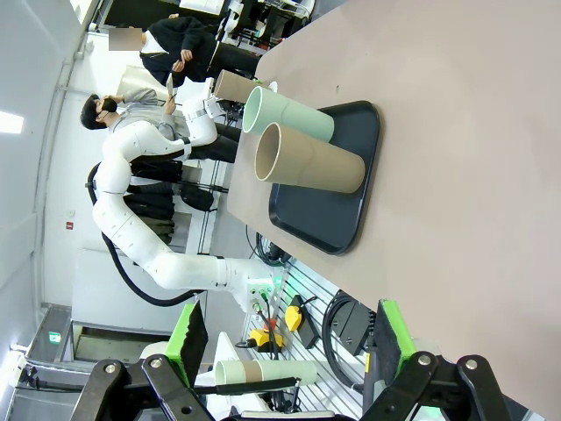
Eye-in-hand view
Exceeds 4.8 cm in width: the tan cup near <293, 158>?
A) No
B) Yes
B)

